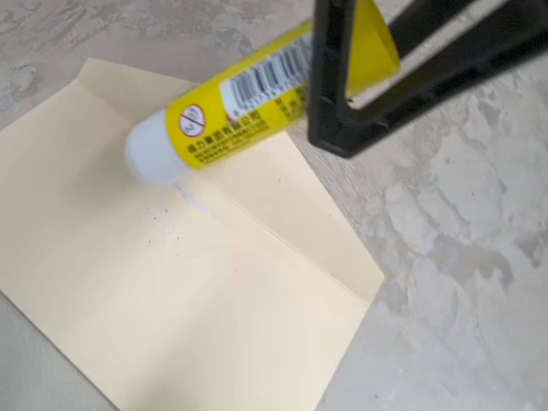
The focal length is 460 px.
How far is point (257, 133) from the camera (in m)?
0.142
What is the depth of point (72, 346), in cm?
21.0
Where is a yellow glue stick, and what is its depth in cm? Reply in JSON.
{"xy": [251, 102], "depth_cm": 13.7}
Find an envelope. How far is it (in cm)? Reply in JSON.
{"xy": [201, 290], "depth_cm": 23.4}
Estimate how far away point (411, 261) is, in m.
0.261
